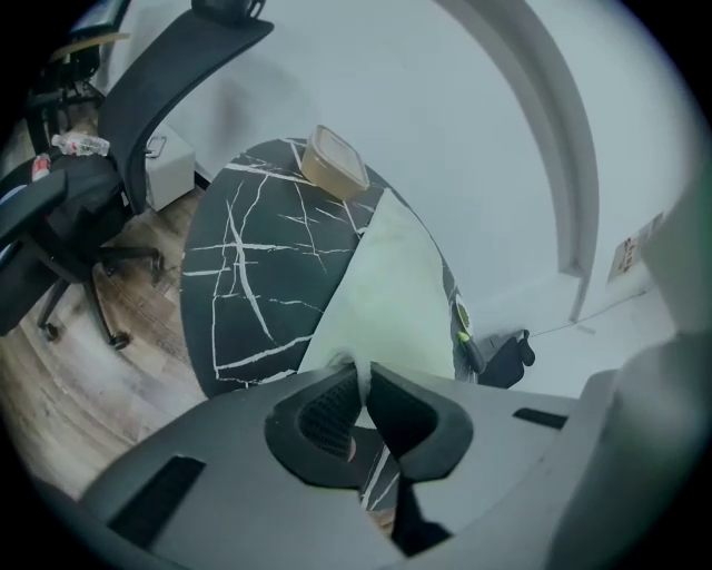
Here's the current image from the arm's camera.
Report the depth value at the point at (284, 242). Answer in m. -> About 0.164 m.
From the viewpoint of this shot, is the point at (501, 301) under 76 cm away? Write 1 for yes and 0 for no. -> 0
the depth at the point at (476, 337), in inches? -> Close to 49.7 in.
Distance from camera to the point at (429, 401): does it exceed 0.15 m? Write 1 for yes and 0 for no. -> 0
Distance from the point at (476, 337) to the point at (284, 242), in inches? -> roughly 64.9 in
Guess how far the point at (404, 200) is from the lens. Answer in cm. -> 62.7 cm from the camera.
